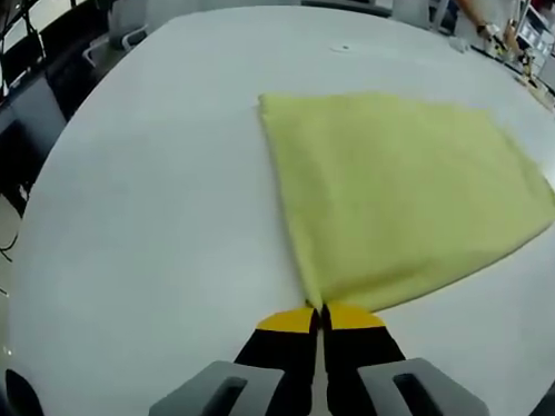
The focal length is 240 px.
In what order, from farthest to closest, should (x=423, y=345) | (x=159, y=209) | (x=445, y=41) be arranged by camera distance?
(x=445, y=41), (x=159, y=209), (x=423, y=345)

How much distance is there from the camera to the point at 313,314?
0.100 meters

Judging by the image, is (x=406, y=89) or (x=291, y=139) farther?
(x=406, y=89)

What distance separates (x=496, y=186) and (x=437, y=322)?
16.0 cm

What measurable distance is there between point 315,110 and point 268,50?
207mm

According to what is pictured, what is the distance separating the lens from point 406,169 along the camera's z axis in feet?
0.551

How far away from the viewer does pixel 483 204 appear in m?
0.148

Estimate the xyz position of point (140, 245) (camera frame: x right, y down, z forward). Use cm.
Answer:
(-9.7, 2.6, 14.5)

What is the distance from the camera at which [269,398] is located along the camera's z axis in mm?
48

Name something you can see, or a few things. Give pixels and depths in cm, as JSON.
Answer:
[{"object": "yellow garment", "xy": [398, 195], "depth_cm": 15.4}, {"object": "white counter", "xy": [155, 211], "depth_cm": 15.9}]

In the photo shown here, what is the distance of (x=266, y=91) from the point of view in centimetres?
24.7

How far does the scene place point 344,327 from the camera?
8.3 cm

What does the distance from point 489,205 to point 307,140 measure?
17.8 centimetres

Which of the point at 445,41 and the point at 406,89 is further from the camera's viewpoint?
the point at 445,41

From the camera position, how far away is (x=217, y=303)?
12.6 cm

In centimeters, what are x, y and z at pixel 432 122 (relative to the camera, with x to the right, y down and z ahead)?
(17.0, -9.6, 21.0)

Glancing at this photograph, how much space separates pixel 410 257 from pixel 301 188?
8.6 cm

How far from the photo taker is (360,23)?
538 millimetres
